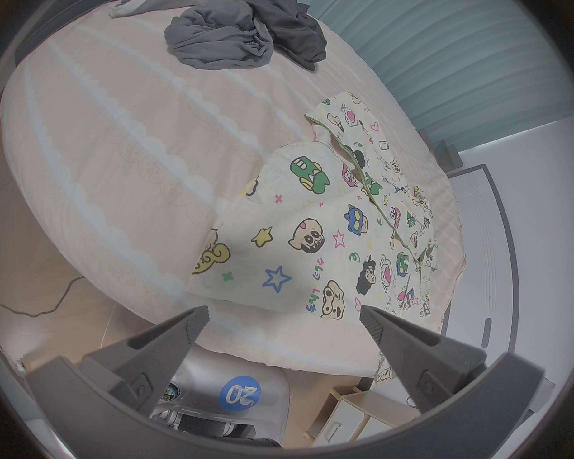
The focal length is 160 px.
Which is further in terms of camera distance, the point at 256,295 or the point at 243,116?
the point at 243,116

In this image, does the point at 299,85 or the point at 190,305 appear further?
the point at 299,85

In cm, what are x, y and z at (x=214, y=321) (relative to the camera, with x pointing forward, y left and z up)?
(11.9, 6.1, -7.9)

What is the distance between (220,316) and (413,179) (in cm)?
66.4

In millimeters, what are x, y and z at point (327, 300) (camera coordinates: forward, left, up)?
(164, -44, -76)

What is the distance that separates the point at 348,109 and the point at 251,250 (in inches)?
13.60

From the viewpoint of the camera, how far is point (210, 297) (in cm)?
10.8

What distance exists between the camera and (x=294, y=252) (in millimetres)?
155

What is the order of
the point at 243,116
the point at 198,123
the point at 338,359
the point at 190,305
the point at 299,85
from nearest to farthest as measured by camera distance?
the point at 190,305 → the point at 198,123 → the point at 243,116 → the point at 338,359 → the point at 299,85

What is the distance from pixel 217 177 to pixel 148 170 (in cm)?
6.1

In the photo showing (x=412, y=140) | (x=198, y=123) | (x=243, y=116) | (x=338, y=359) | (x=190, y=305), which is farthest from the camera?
(x=412, y=140)

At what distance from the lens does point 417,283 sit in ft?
0.98

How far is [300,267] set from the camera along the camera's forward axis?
0.16 metres

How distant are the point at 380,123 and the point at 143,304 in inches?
25.63

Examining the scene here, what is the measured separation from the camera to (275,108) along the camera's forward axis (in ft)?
0.61

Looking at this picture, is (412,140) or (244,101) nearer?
(244,101)

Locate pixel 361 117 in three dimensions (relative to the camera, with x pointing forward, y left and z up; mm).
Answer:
(310, -174, 261)

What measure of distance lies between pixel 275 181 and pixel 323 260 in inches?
4.03

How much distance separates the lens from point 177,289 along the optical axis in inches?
4.20

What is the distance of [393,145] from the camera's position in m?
0.42

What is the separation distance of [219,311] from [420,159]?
102.2 centimetres

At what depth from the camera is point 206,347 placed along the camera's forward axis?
0.393 feet

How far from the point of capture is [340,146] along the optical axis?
222 millimetres
